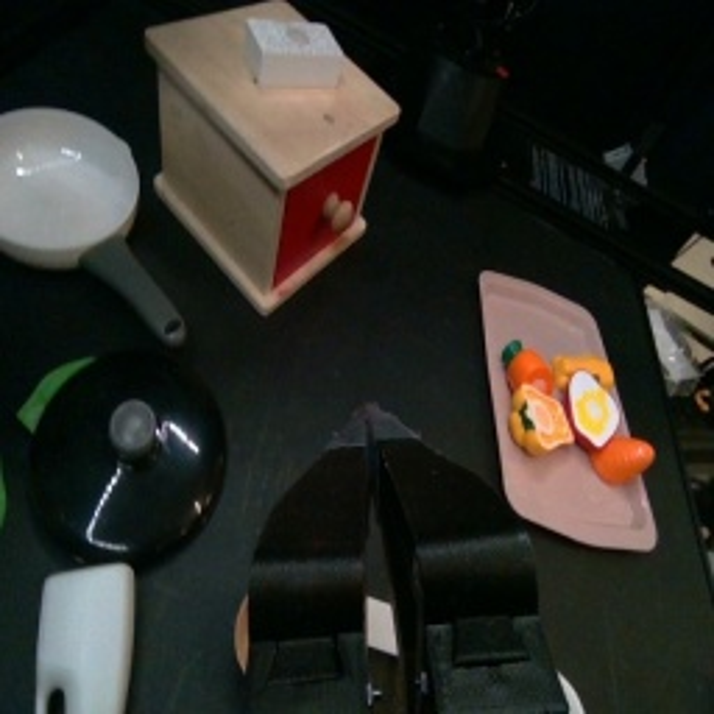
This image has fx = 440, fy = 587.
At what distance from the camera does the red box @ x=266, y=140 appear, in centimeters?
32.5 cm
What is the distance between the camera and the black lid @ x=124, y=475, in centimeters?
27.1 cm
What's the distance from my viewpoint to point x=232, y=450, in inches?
13.0 in
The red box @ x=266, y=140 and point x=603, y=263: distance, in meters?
0.497 m
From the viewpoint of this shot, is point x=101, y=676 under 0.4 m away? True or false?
true
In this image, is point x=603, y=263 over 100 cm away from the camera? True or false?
false
